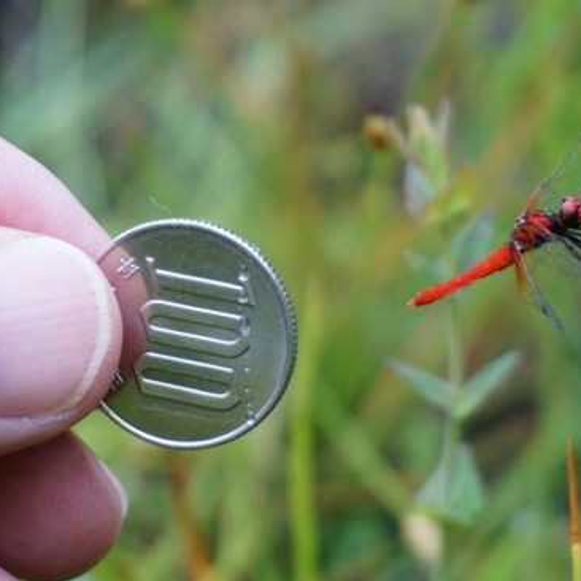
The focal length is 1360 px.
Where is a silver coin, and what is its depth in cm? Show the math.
Pixel: (196, 334)
Endpoints: (184, 219), (208, 446)
Span in the image = √((208 − 184)² + (446 − 219)²) = 228 px
Actual span ≈ 2.1 cm
Depth = focal length × actual span / span in the image = 1360 × 2.1 / 228 = 12.5 cm
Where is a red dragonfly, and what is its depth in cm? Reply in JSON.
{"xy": [543, 234], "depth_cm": 14.3}
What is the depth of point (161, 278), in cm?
12.7
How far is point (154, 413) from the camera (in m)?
0.129
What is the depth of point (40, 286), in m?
0.121
